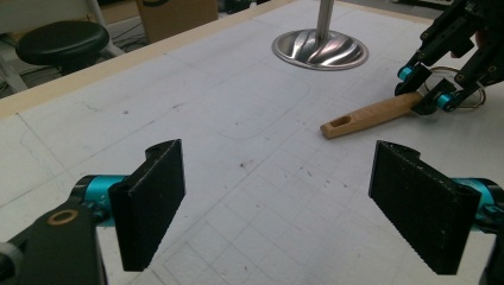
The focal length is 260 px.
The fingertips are 9.0 centimeters off the work surface.
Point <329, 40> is 1.8 centimeters above the work surface.
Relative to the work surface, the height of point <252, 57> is 0.0 centimeters.
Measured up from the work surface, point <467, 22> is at 9.0 centimeters.
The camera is 17.0 centimeters above the work surface.
